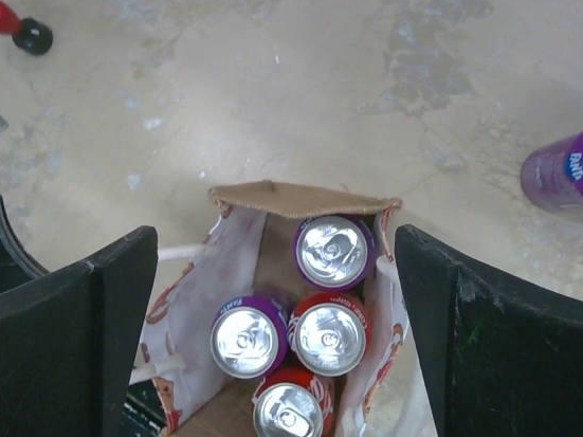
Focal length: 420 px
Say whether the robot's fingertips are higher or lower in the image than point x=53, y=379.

The robot's fingertips are higher in the image.

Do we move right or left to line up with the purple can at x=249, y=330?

Left for the purple can at x=249, y=330.

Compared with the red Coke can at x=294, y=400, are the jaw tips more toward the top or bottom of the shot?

The jaw tips are nearer the top of the shot than the red Coke can at x=294, y=400.

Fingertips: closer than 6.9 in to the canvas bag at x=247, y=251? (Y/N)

N

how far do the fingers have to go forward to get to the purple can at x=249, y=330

3.6 cm in the pointing direction.

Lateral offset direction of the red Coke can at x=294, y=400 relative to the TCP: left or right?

Confirmed: right.

